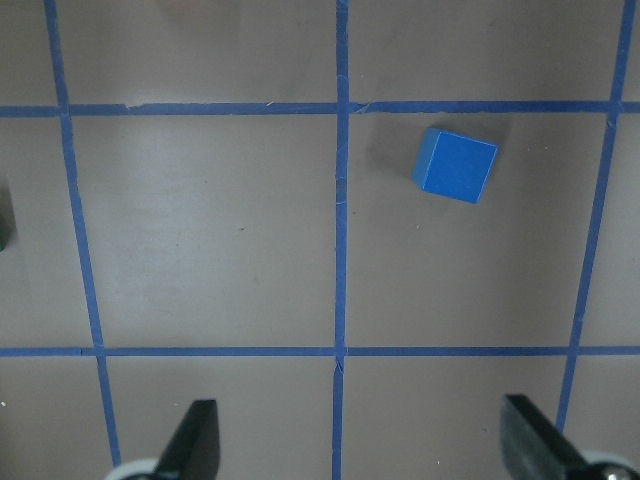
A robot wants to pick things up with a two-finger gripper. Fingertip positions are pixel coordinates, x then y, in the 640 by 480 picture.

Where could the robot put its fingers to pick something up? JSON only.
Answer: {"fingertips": [[431, 210], [473, 115]]}

